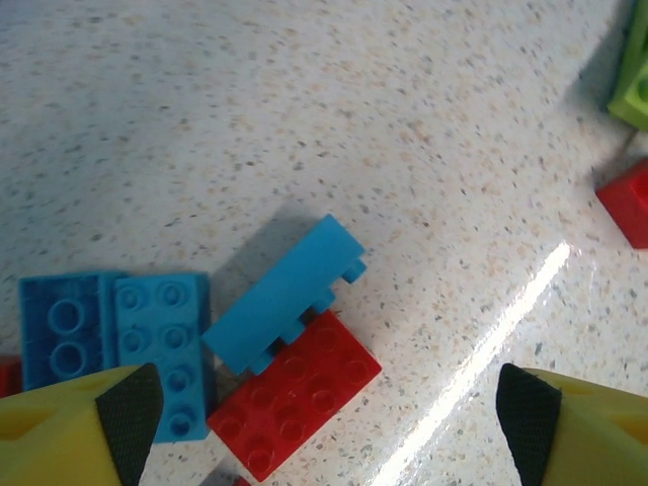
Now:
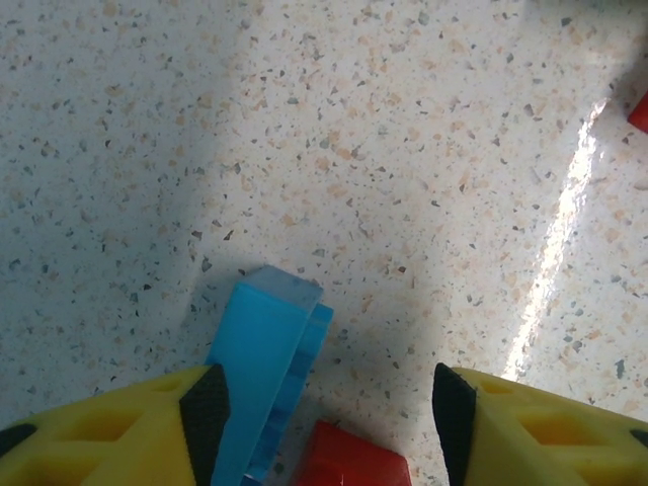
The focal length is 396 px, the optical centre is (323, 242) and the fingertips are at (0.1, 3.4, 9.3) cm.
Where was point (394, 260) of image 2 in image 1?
[423, 216]
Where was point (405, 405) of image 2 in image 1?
[391, 318]
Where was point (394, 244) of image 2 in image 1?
[427, 205]
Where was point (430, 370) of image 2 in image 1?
[417, 300]
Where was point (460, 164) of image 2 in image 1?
[488, 174]
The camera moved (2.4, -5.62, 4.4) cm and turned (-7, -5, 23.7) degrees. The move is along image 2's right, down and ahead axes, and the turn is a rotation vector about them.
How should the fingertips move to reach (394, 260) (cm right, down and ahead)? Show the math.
Match in image 1: (423, 216)
Lens distortion: small
Corrected for the turn = (423, 216) rotated by (7, 5, -23.7) degrees = (432, 119)
Parallax in y = 119 − 260 = -141 px
Pixels from centre = 119 − 242 = -123 px
Depth = (focal length × move down − pixels from centre × move ahead) ÷ parallax = (396 × (-5.62) − (-123) × 4.4) ÷ (-141) = (-2225.52 − (-541.2)) ÷ (-141) = -1684.32 ÷ (-141) = 11.9 cm
Right of the camera = (x − centre x) × depth ÷ focal length = (394 − 323) × 11.9 ÷ 396 = 2.1 cm
Down from the camera = (y − centre y) × depth ÷ focal length = (260 − 242) × 11.9 ÷ 396 = 0.5 cm
Offset = (right, down, depth) − fingertips = (2.1, 0.5, 11.9) − (0.1, 3.4, 9.3) = (2.0, -2.9, 2.6) cm
Would the fingertips close on that exact spot? no
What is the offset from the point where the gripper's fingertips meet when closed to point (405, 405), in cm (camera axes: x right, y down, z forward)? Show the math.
Match in image 1: (391, 318)
Lens distortion: small
Corrected for the turn = (391, 318) rotated by (7, 5, -23.7) degrees = (441, 230)
Parallax in y = 230 − 405 = -175 px
Pixels from centre = 230 − 242 = -12 px
Depth = (focal length × move down − pixels from centre × move ahead) ÷ parallax = (396 × (-5.62) − (-12) × 4.4) ÷ (-175) = (-2225.52 − (-52.8)) ÷ (-175) = -2172.72 ÷ (-175) = 12.4 cm
Right of the camera = (x − centre x) × depth ÷ focal length = (405 − 323) × 12.4 ÷ 396 = 2.6 cm
Down from the camera = (y − centre y) × depth ÷ focal length = (405 − 242) × 12.4 ÷ 396 = 5.1 cm
Offset = (right, down, depth) − fingertips = (2.6, 5.1, 12.4) − (0.1, 3.4, 9.3) = (2.5, 1.7, 3.1) cm
Would the fingertips close on that exact spot? no
